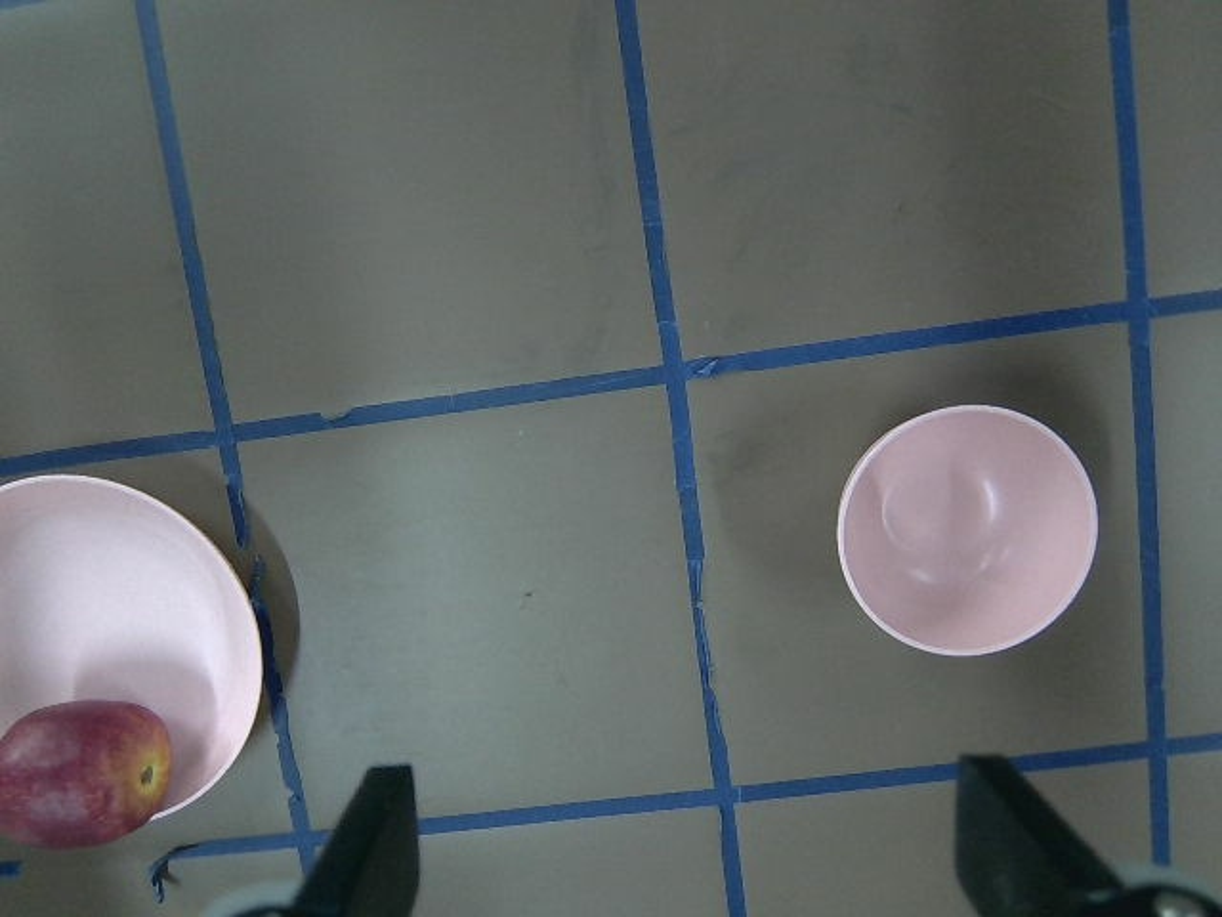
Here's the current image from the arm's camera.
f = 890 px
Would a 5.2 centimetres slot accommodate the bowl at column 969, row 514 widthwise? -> No
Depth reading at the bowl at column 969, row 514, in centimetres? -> Approx. 45.5 centimetres
